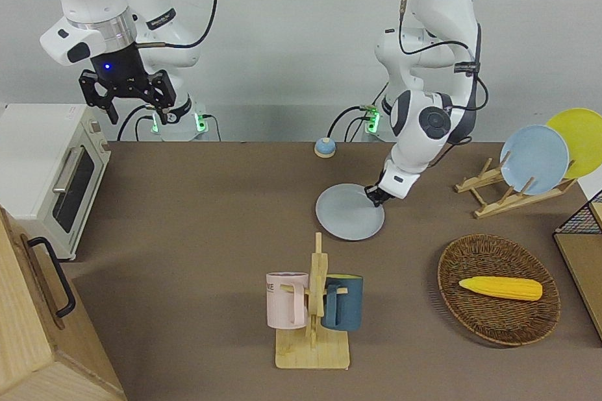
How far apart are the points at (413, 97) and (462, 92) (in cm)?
11.5
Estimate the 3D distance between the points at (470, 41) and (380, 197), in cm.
40.9
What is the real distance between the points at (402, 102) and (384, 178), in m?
0.171
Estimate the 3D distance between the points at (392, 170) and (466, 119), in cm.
19.0
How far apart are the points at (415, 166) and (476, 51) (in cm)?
27.4
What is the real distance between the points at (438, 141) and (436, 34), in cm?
25.8
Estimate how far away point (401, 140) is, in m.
0.855
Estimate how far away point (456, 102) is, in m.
0.871
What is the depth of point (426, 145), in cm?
80.7
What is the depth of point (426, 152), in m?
0.825
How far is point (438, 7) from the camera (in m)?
0.811
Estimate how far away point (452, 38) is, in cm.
84.7
